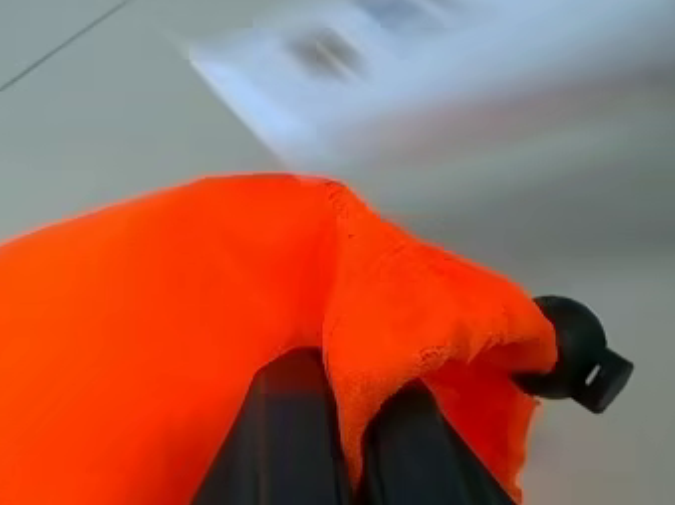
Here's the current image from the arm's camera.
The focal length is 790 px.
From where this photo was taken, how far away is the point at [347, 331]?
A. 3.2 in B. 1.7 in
A
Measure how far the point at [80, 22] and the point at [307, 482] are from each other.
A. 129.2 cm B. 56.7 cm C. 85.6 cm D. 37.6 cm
D
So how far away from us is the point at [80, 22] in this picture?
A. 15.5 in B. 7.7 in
A
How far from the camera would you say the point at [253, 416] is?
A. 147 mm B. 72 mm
B
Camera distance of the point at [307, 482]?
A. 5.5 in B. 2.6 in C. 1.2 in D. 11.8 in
B
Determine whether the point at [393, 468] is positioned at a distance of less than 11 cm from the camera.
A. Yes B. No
A
